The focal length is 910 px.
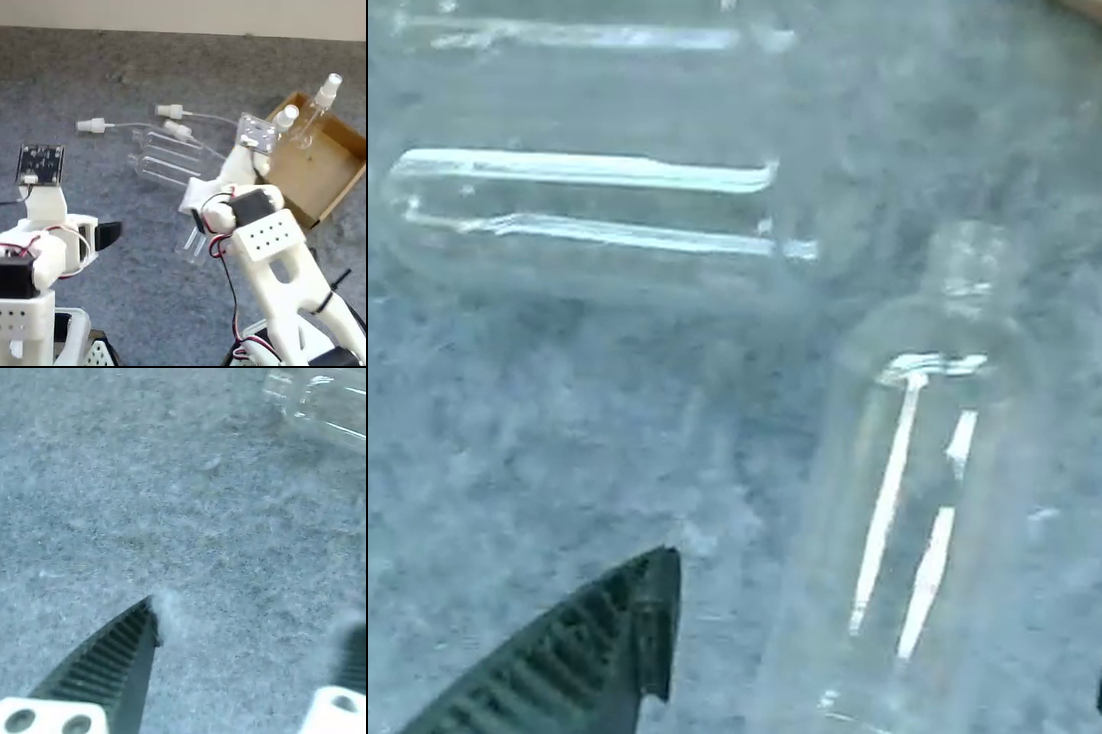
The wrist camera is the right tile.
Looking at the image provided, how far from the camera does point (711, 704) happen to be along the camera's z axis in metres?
0.211

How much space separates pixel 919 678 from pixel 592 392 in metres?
0.100

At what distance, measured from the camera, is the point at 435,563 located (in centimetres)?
23.5

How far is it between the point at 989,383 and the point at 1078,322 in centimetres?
2.1

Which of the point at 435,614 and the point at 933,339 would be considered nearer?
the point at 933,339

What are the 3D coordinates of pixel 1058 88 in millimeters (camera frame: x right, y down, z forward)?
(65, -56, 186)

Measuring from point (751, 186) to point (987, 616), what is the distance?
4.22 inches

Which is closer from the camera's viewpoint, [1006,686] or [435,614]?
[1006,686]

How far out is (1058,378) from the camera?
0.186 metres

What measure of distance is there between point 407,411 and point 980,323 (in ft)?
0.477

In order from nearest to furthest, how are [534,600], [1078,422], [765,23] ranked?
[1078,422]
[765,23]
[534,600]

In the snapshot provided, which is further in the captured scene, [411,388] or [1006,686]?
[411,388]

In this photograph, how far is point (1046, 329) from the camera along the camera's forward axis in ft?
0.612

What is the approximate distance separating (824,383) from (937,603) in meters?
0.054

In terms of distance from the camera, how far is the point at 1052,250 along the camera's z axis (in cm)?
18.6

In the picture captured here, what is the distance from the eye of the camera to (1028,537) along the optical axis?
188mm

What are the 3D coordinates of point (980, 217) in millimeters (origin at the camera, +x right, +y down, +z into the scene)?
(51, -31, 191)

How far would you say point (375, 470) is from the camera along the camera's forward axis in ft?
0.790

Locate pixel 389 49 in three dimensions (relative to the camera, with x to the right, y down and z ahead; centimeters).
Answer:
(-8.8, -8.0, 23.8)

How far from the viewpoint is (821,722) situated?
0.202 meters

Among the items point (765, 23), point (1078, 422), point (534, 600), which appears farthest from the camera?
point (534, 600)

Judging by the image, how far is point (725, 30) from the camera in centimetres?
20.9

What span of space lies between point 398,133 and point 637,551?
0.401ft
